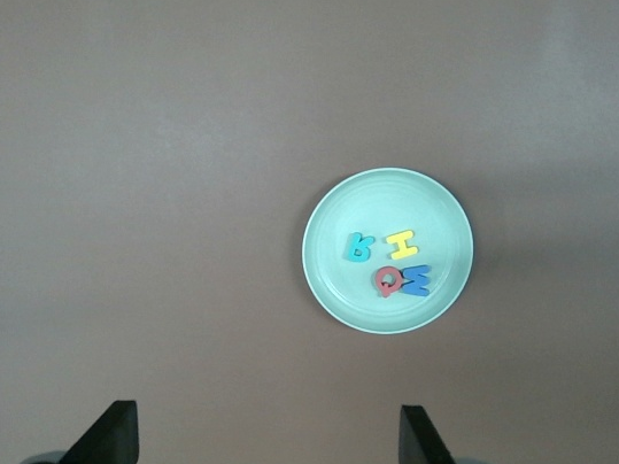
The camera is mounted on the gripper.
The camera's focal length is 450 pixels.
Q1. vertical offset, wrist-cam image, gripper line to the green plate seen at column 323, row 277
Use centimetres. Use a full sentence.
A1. In the gripper frame, the vertical correction needed to align with the green plate seen at column 323, row 277 is 0.5cm up.

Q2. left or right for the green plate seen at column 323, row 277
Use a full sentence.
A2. Relative to my fingers, the green plate seen at column 323, row 277 is on my right.

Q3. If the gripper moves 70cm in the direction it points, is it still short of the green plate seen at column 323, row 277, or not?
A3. no

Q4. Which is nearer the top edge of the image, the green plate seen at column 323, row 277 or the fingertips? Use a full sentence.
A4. The green plate seen at column 323, row 277 is nearer the top of the image than the fingertips.

